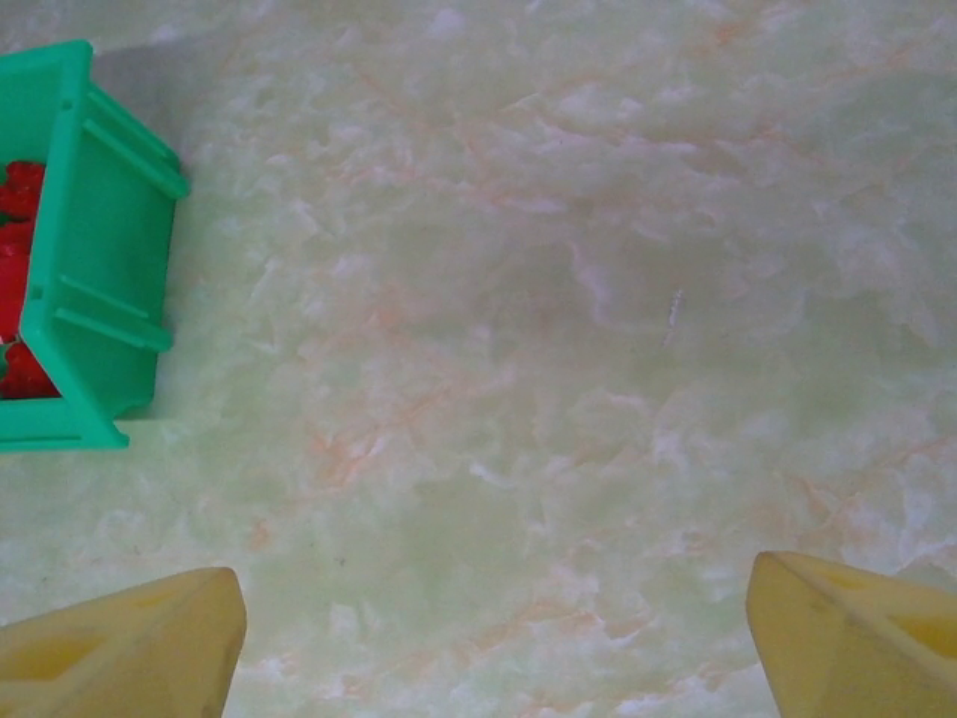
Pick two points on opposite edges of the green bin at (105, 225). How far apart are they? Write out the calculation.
Actual span ≈ 16.6 cm
Edge pixels: (94, 84), (94, 448)
Span in pixels = 448 - 84 = 364 px
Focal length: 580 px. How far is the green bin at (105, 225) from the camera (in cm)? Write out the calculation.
Distance = focal length * actual span / span in pixels = 580 * 16.6 / 364 = 26.5 cm
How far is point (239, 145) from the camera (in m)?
0.329
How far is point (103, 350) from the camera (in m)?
0.261
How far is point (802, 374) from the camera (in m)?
0.241
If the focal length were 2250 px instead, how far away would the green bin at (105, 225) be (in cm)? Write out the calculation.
Distance = focal length * actual span / span in pixels = 2250 * 16.6 / 364 = 102.6 cm
